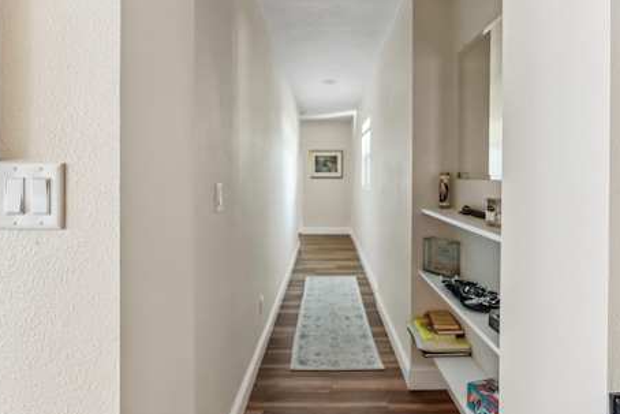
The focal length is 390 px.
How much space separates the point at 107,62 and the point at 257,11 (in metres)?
2.07

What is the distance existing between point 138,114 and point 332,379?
2166mm

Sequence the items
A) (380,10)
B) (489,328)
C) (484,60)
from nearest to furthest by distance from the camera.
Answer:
1. (489,328)
2. (484,60)
3. (380,10)

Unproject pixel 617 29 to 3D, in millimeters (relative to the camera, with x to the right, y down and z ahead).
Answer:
(638, -368, 740)

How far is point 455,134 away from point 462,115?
0.18m

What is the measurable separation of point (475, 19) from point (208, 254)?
172 cm

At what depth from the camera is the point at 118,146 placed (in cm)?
83

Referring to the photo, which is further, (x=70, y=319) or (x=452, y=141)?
(x=452, y=141)

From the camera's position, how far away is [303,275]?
5052 millimetres

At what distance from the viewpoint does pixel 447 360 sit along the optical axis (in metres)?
2.19

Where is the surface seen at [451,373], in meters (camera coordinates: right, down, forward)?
(0.74, 0.86, 2.04)

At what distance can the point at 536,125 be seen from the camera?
3.37 ft

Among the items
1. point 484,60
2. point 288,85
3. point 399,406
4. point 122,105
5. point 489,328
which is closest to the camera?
point 122,105

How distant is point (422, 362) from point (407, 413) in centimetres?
33

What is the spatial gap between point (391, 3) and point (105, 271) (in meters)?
2.56

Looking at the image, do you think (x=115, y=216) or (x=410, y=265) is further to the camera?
(x=410, y=265)

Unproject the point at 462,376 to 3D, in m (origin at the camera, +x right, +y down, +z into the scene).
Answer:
(0.78, 0.86, 1.99)

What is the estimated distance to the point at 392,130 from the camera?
3016 mm

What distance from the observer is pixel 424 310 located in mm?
2412

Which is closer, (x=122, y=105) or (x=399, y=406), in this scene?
(x=122, y=105)

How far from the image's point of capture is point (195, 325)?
142 centimetres

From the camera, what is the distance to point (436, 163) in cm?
229

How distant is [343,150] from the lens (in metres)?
8.70
